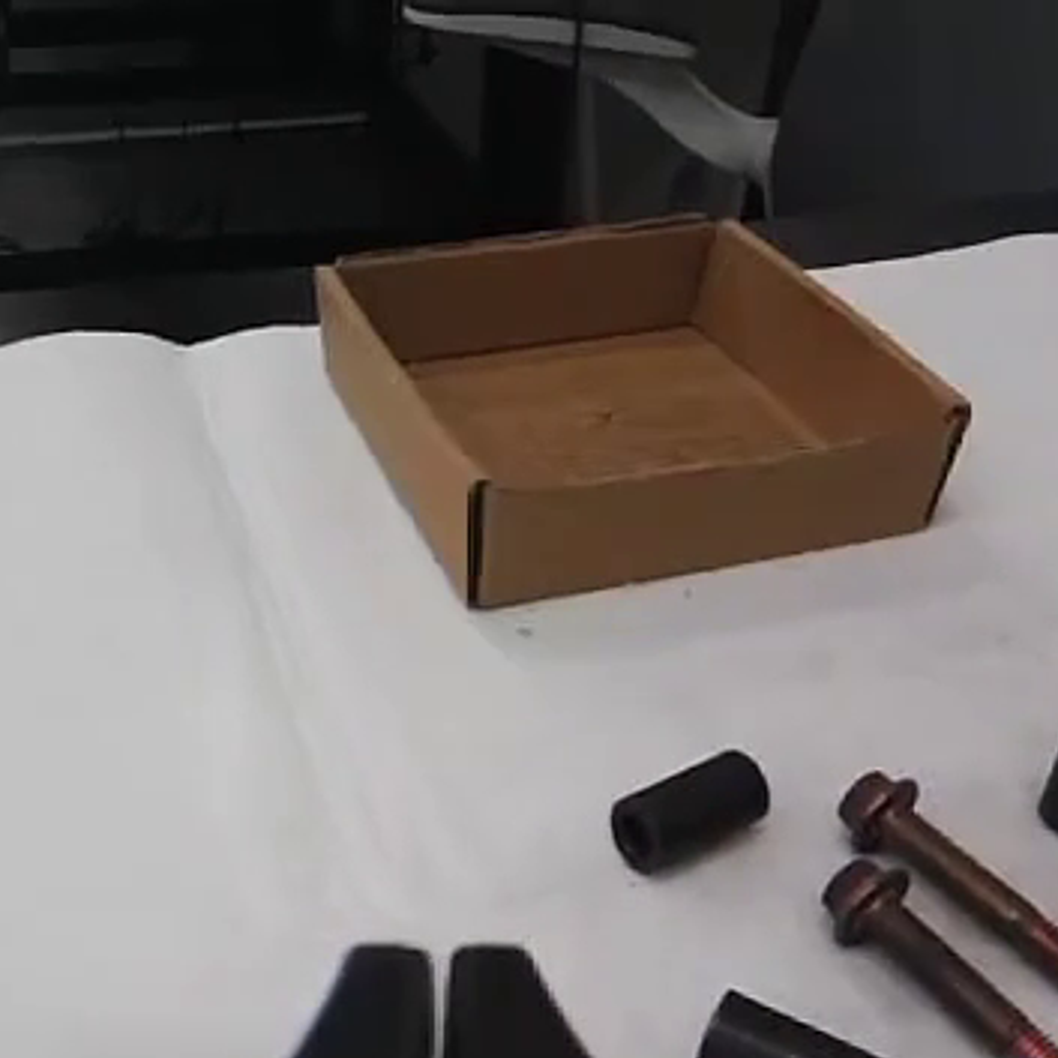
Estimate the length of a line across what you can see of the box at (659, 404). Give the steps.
Real size: about 16.8 cm
Edges: (363, 440), (931, 371)
Size in pixels = sqrt((931 - 363)^2 + (440 - 371)^2) = 572 px
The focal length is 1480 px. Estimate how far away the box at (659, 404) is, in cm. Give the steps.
Distance = focal length * real size / size in pixels = 1480 * 16.8 / 572 = 43.5 cm
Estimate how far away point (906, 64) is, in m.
1.105
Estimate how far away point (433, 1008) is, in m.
0.104
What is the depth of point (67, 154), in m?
2.666
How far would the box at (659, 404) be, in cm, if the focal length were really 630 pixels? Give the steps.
Distance = focal length * real size / size in pixels = 630 * 16.8 / 572 = 18.5 cm
